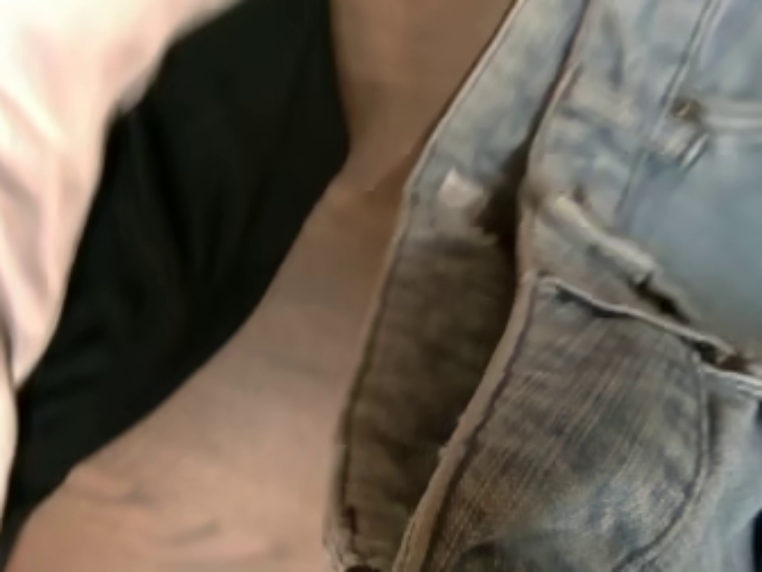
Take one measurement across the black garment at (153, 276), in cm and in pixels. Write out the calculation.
Physical size ≈ 6.5 cm
Opposite edges: (84, 234), (237, 327)
Size in the image = √((237 - 84)² + (327 - 234)²) = 179 px
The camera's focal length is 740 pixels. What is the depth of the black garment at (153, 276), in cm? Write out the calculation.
Depth = focal length · physical size / size in the image = 740 · 6.5 / 179 = 26.9 cm
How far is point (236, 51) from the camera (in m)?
0.244
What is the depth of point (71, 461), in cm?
31.7
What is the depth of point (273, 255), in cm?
28.2
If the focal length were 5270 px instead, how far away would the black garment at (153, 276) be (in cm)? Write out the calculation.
Depth = focal length · physical size / size in the image = 5270 · 6.5 / 179 = 191.4 cm
